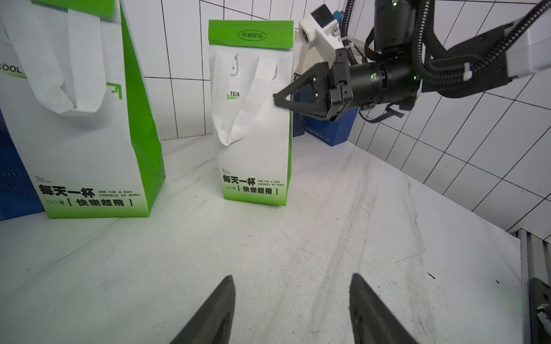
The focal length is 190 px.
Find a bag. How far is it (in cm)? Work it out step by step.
Position in the image: (251, 47)
Endpoints: (211, 112), (290, 113)
Span in the image = sqrt((290 - 211)^2 + (113 - 112)^2) = 79 px
True span: about 11.9 cm
Distance = focal length * true span / span in the image = 190 * 11.9 / 79 = 28.6 cm
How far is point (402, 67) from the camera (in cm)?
26.0
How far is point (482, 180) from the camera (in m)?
0.536
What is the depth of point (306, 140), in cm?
66.3
